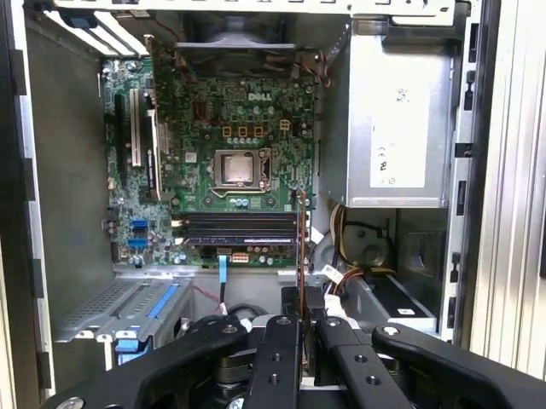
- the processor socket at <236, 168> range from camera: 39.7 cm
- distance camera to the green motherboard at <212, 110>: 39.3 cm
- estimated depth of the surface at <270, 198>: 40.7 cm
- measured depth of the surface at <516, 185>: 42.3 cm
